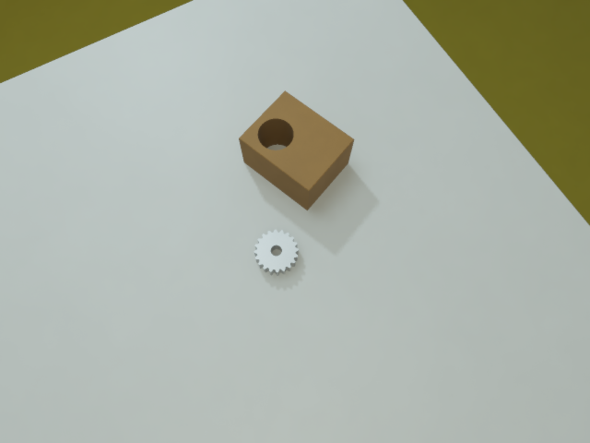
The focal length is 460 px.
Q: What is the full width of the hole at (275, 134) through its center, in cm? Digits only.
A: 2.7
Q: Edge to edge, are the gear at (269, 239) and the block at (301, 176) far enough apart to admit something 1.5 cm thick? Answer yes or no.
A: yes
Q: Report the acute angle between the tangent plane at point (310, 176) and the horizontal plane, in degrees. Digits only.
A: 0
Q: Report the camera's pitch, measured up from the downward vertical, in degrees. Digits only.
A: 19
